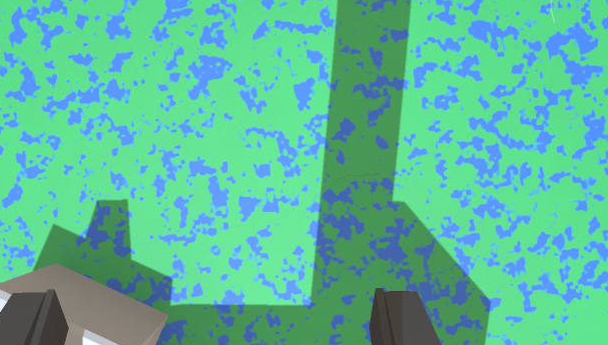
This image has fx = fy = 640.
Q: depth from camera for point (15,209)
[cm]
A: 18.3
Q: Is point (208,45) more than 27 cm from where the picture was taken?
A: No.
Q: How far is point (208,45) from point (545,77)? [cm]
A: 9.6
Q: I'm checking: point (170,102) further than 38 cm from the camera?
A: No.
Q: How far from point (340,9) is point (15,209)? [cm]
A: 11.1
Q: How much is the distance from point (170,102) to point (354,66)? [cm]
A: 5.4
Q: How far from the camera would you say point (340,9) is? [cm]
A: 18.6
